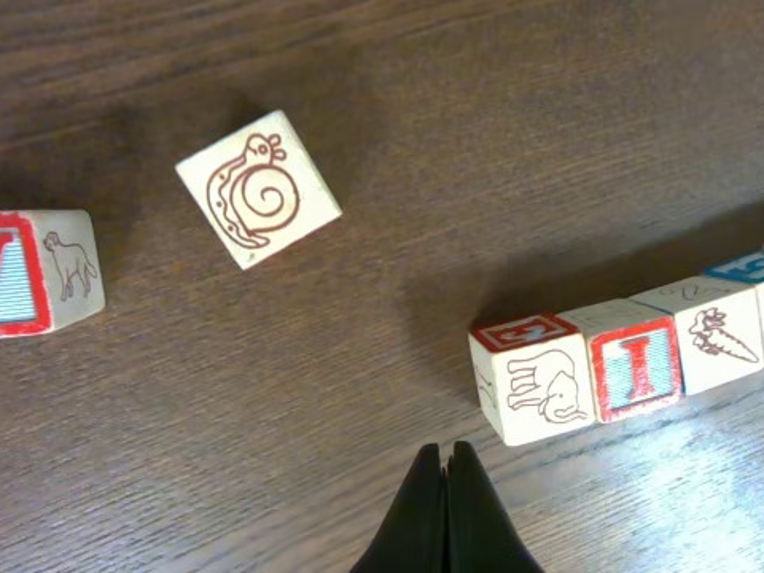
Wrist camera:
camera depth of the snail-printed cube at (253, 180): 13.0 cm
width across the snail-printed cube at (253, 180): 3.0 cm
